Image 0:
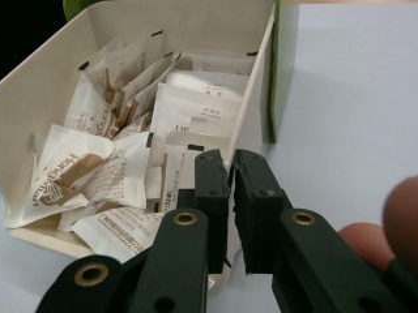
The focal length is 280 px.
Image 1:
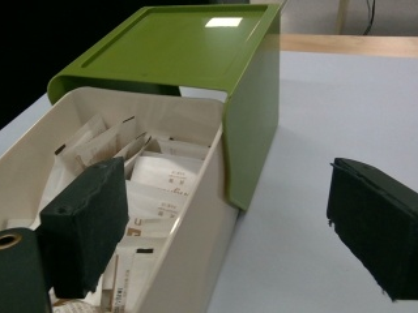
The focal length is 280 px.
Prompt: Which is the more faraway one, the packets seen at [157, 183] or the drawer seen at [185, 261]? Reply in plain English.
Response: It's the packets.

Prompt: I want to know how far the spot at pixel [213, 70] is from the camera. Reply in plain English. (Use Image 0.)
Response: It's 19.5 cm away.

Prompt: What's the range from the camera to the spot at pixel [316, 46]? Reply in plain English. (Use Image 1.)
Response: Estimated at 44.5 cm.

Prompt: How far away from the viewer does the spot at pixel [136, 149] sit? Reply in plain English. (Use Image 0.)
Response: 14.7 cm or so.

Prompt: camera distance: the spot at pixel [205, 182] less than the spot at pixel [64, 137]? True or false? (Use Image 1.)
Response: True.

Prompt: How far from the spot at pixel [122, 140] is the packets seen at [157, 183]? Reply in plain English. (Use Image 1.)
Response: My estimate is 4.6 cm.

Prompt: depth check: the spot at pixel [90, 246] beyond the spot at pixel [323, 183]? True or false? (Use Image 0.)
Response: False.

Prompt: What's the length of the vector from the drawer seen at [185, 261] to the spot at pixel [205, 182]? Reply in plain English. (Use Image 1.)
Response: About 4.1 cm, straight-line.

